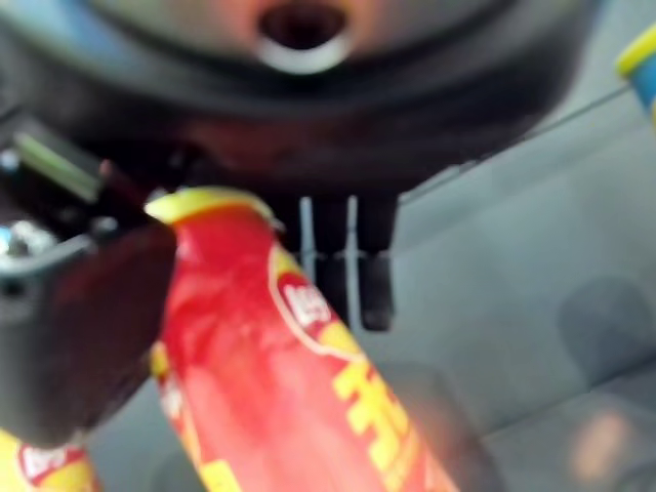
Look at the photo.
Q1. What's the straight distance from the point at (437,251) over to the point at (506,400) (centimetres)? Roughly is fine.
A1. 14

Q2. Find out if the point at (423,191) is farther than 10 centimeters from the camera
Reply YES or NO.
A2. YES

Q3. Give me the depth of the point at (441,298). Report lengths in centimetres. Roughly is fine.
A3. 29

Q4. Does the point at (506,400) lie beyond 20 centimeters of the camera? Reply YES or NO.
A4. YES

Q5. I want the one farther from the camera, the point at (127,335) or the point at (437,251).
A5. point at (437,251)

Q6. How much is the distance from the point at (423,191) to the point at (127,335) (centimetres)? Roughly is fine.
A6. 28

